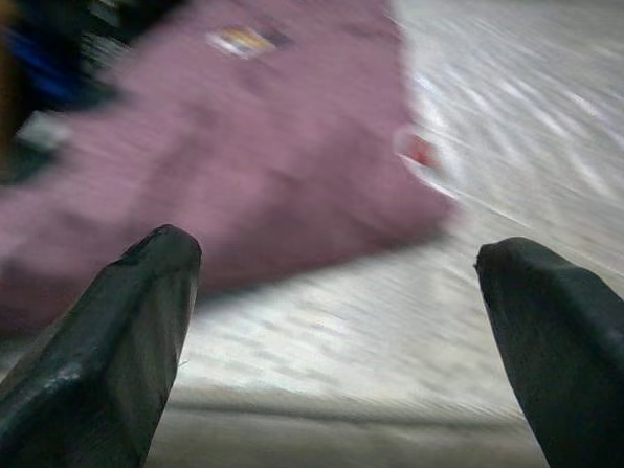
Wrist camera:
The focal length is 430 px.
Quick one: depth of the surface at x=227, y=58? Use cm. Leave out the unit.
63.7
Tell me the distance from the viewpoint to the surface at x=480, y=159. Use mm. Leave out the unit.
460
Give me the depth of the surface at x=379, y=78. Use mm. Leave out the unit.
559
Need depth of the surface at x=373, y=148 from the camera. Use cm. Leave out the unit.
33.3
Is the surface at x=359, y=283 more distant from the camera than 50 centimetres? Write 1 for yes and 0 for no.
0
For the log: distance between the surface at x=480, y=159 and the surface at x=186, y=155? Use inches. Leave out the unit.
12.5
